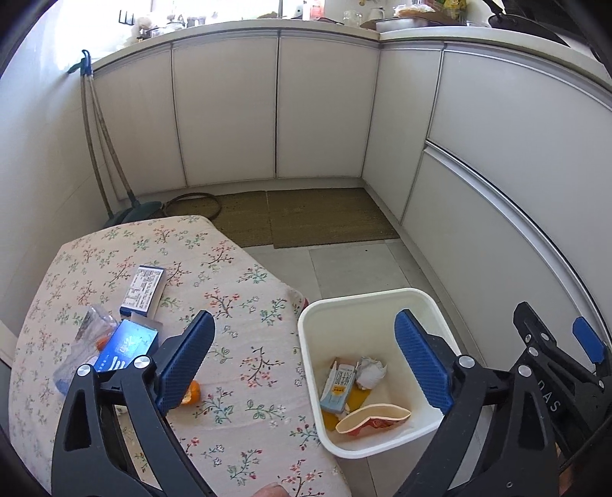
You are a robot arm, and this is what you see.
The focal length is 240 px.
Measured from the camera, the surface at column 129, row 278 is 0.327m away.
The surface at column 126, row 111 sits 0.613m from the camera.
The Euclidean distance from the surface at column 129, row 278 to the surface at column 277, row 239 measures 0.554m.
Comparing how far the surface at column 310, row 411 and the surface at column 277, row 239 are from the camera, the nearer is the surface at column 310, row 411.
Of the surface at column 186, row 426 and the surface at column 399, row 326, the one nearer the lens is the surface at column 399, row 326.
